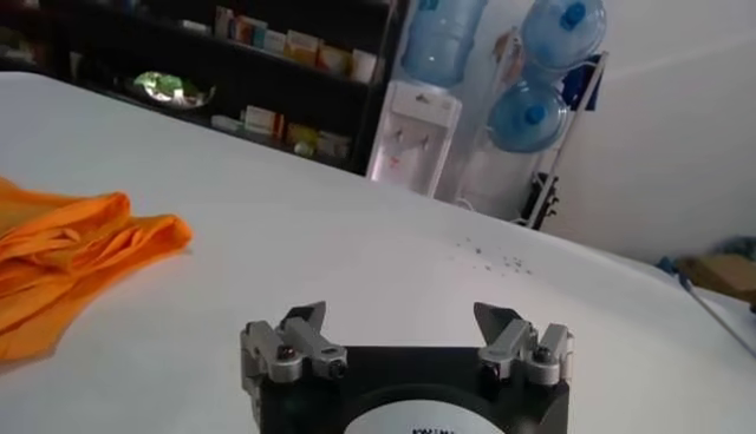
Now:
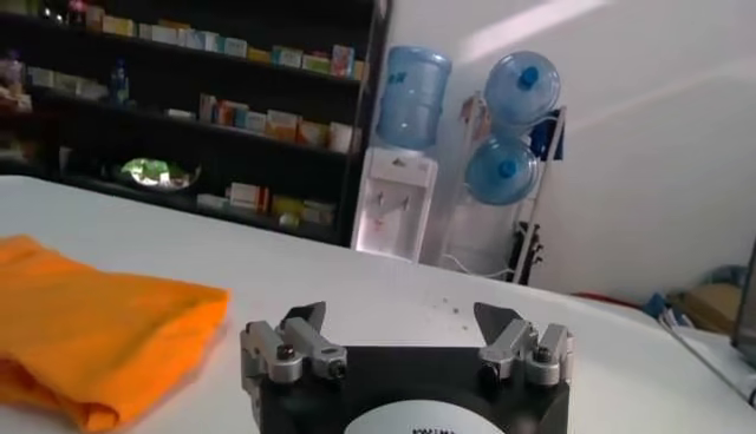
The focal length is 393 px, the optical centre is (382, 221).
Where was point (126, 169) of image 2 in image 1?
[139, 81]
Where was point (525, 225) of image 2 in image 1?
[543, 177]
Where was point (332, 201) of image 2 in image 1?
[349, 133]
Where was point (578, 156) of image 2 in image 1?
[611, 108]
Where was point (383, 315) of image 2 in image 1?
[405, 248]
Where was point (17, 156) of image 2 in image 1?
[26, 58]
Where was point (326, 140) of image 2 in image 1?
[347, 68]
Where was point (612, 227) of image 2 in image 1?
[632, 186]
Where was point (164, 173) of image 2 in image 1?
[178, 90]
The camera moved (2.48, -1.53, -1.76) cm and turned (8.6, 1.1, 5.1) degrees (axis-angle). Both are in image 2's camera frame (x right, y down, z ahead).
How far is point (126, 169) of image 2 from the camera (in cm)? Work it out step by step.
In image 1: (139, 81)
Lens distortion: small
Without the rotation = (139, 81) rotated by (-8.6, -1.1, -5.1) degrees = (129, 165)
Parallax in y = 165 - 169 = -4 px, too small to triangulate
Estimated depth ≈ 181.3 cm
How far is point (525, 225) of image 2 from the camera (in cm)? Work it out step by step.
In image 1: (543, 177)
Lens distortion: small
Without the rotation = (543, 177) rotated by (-8.6, -1.1, -5.1) degrees = (531, 223)
Parallax in x = 531 - 525 = 6 px, too small to triangulate
Estimated depth ≈ 181.3 cm
